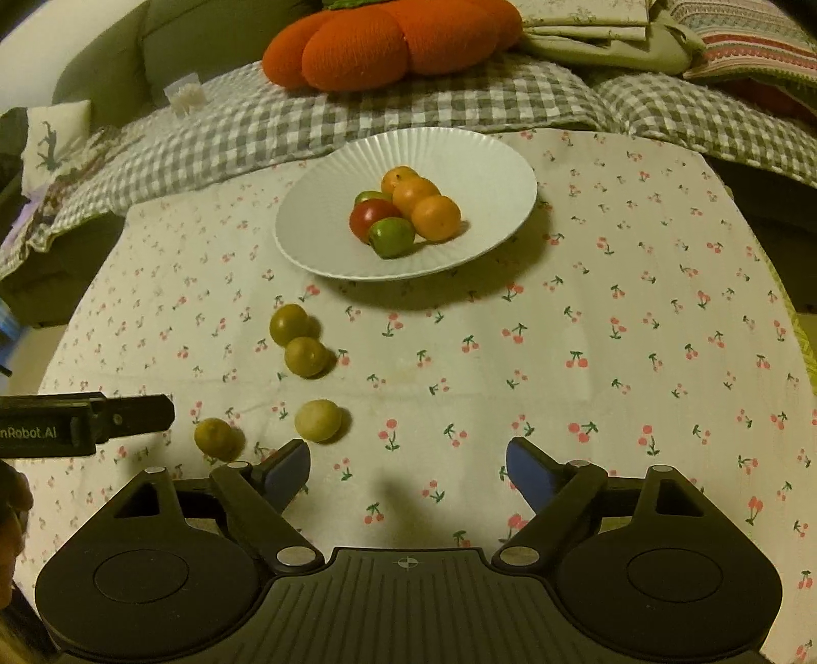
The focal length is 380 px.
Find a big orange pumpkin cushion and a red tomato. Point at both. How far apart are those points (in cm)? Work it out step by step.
Big orange pumpkin cushion: pixel (367, 47), depth ≈ 31.4 cm
Red tomato: pixel (367, 213), depth ≈ 27.1 cm
Gap across the image ≈ 22.8 cm
Depth gap = 31.4 - 27.1 = 4.3 cm
Distance = sqrt(gap across the image^2 + depth gap^2) = sqrt(22.8^2 + 4.3^2) = 23.2 cm
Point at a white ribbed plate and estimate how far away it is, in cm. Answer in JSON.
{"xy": [491, 183], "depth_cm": 28.9}
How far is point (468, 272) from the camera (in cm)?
26.9
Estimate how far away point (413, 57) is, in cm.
33.0
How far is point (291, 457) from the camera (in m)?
0.108
